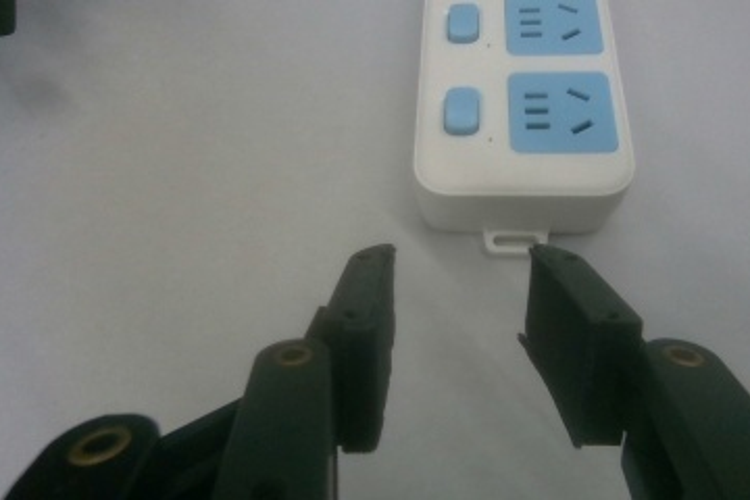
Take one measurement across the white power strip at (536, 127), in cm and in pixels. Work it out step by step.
True size ≈ 6.9 cm
Edges: (417, 127), (628, 127)
Size in pixels = 628 - 417 = 211 px
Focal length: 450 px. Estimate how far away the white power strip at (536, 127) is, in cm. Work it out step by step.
Distance from the camera = focal length * true size / size in pixels = 450 * 6.9 / 211 = 14.7 cm
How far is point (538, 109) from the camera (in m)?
0.15
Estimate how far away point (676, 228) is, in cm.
16.3
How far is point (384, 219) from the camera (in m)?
0.17
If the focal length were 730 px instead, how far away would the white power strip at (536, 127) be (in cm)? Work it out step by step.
Distance from the camera = focal length * true size / size in pixels = 730 * 6.9 / 211 = 23.9 cm
